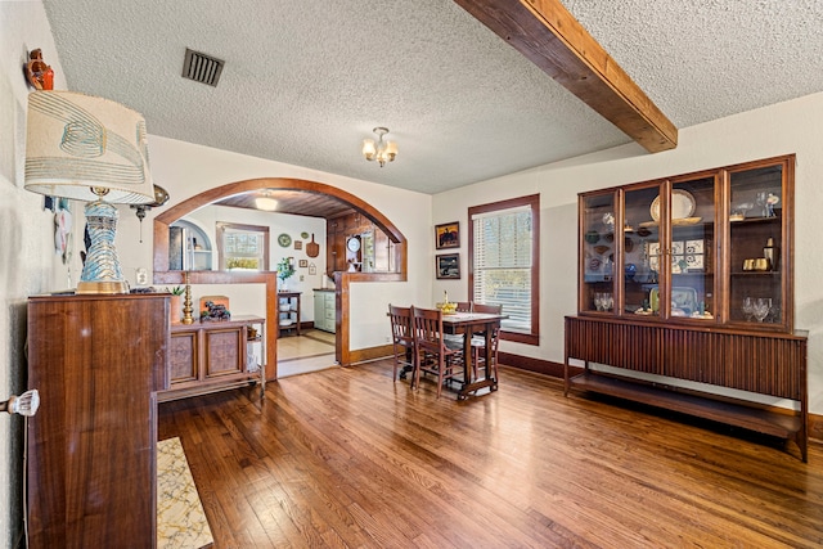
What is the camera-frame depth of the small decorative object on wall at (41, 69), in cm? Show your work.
Opposite edges: (39, 48), (39, 90)
Real size across the line of sight ≈ 17.9 cm
Apparent size = 90 - 48 = 42 px
Focal length ≈ 350 px
Distance from the camera = focal length · real size / apparent size = 350 · 17.9 / 42 = 149.2 cm
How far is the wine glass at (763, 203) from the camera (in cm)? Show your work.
Opposite edges: (763, 191), (762, 217)
Real size across the line of sight ≈ 20.0 cm
Apparent size = √((763 - 762)² + (217 - 191)²) = 26 px
Distance from the camera = focal length · real size / apparent size = 350 · 20.0 / 26 = 269.2 cm
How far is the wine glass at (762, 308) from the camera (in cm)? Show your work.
Opposite edges: (761, 297), (761, 322)
Real size across the line of sight ≈ 18.8 cm
Apparent size = 322 - 297 = 25 px
Distance from the camera = focal length · real size / apparent size = 350 · 18.8 / 25 = 263.2 cm
